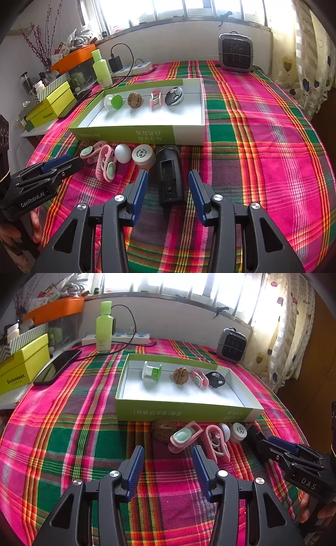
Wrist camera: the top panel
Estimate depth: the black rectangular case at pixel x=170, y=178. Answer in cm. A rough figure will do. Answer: 12 cm
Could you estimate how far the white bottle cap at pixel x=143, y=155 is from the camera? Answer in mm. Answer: 151 mm
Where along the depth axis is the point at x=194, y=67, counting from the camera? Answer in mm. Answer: 404 mm
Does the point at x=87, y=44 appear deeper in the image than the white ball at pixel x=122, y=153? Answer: yes
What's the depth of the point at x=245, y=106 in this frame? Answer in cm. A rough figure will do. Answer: 21 cm
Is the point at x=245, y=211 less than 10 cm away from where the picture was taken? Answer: yes
